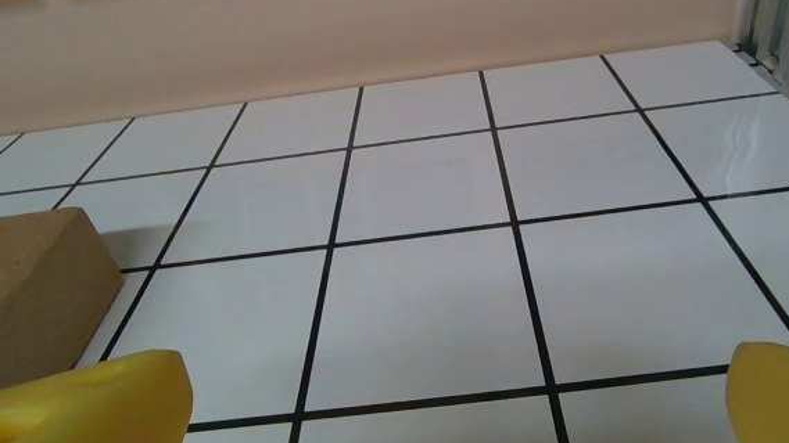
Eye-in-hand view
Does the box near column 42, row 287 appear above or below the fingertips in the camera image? Above.
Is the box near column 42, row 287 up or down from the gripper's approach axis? Down.
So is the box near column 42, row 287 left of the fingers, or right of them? Left.
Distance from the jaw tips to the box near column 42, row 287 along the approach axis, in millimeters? Around 121 millimeters.
